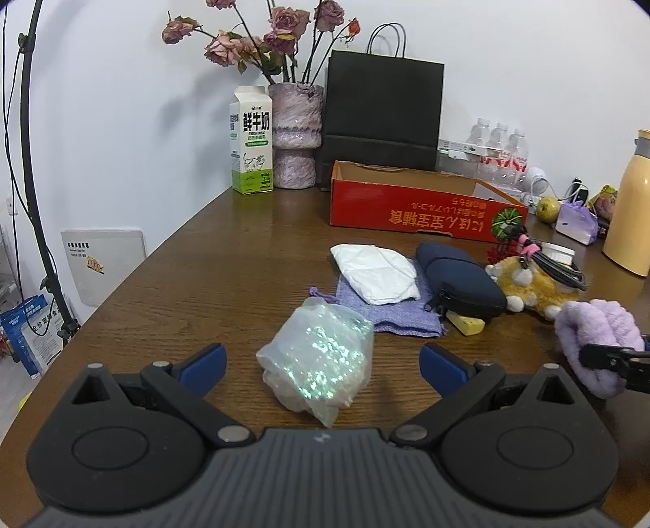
The physical width of the crumpled iridescent plastic bag at <321, 349> comes out to 2.2 inches.
Relative to the camera, the yellow block at <467, 325> sits at a depth of 9.0 inches.
Comparing the open red cardboard box at <406, 203> with the white cloth at <376, 274>, the nearer to the camera is the white cloth.
Checking the navy zip case at <459, 280> against the crumpled iridescent plastic bag at <321, 349>, the farther from the camera turns out to be the navy zip case.
